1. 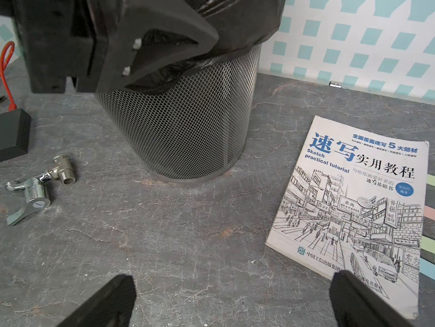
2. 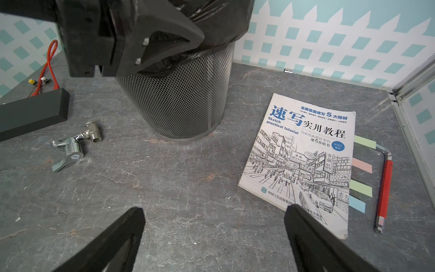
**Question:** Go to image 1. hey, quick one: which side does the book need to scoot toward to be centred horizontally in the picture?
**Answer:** left

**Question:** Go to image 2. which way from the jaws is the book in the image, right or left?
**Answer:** right

